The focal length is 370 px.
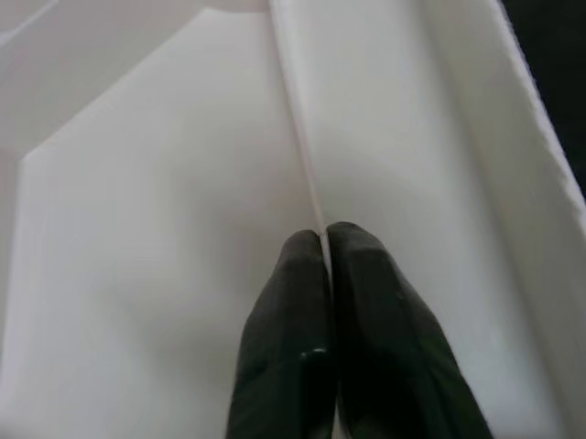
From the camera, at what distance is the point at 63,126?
192 mm

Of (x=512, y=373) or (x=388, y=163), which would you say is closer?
(x=512, y=373)

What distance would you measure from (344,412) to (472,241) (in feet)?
0.21

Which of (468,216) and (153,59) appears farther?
(153,59)

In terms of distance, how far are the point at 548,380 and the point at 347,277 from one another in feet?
0.21

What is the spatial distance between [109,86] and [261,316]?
0.553ft

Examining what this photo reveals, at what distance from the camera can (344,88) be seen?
0.13m

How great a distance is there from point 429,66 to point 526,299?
0.251 feet

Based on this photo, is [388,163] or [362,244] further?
[388,163]

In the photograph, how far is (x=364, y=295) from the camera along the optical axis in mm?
63

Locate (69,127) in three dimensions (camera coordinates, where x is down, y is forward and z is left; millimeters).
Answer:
(-47, 191, 118)

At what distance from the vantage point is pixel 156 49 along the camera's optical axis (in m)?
0.17

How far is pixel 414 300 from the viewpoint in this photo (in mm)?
63

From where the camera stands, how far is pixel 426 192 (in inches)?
4.55

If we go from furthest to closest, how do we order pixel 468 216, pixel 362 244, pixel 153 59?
pixel 153 59 > pixel 468 216 > pixel 362 244

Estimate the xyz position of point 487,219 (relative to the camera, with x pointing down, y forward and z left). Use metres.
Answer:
(0.000, 0.104, -0.054)

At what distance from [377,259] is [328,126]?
72 millimetres

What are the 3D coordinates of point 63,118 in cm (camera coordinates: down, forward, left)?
(-5.1, 18.8, 11.9)

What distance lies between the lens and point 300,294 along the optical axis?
0.207 feet

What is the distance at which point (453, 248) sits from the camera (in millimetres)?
107

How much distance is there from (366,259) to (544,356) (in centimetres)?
5.9

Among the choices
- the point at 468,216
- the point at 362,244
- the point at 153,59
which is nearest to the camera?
the point at 362,244

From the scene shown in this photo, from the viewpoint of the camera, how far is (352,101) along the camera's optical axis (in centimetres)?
13.2
